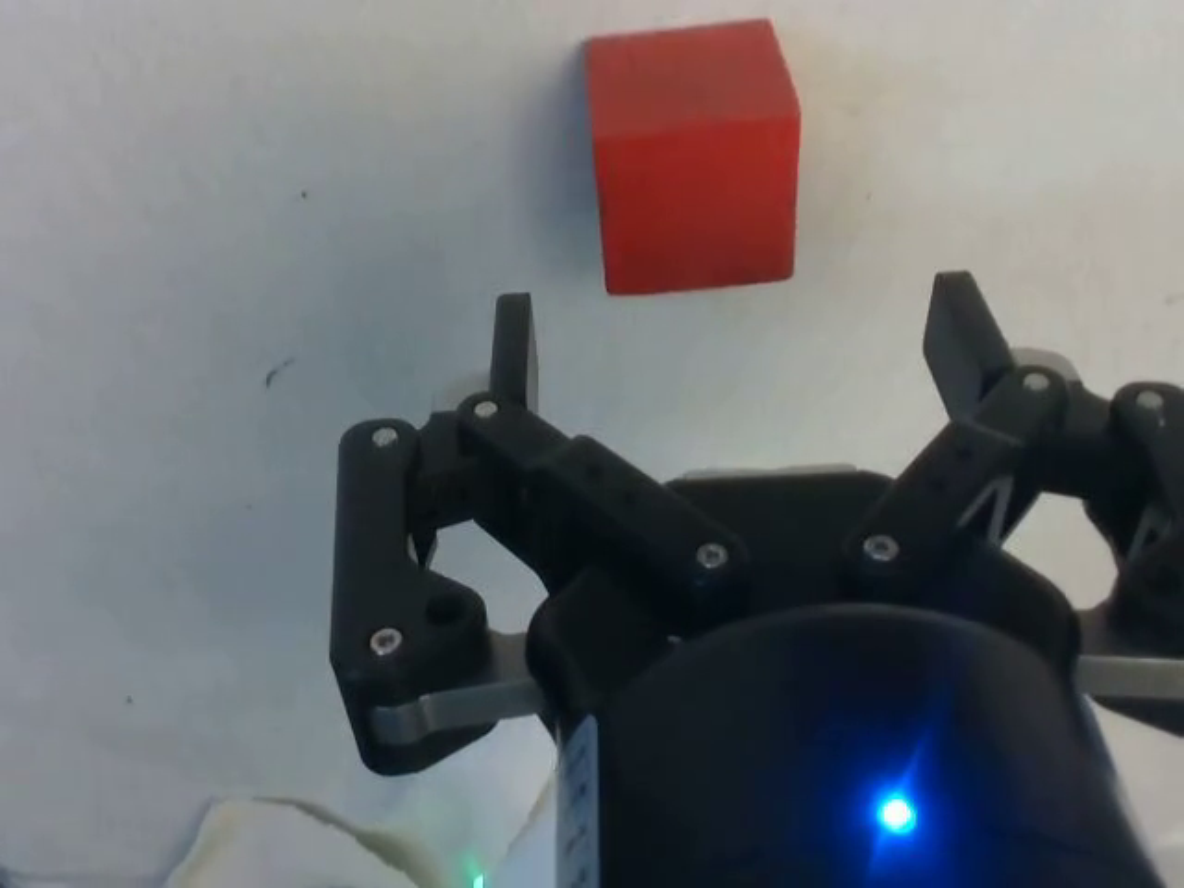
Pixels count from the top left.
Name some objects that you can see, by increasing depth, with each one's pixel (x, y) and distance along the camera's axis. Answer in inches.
1. red cube: [696, 130], 10.4 in
2. white cloth: [239, 842], 22.9 in

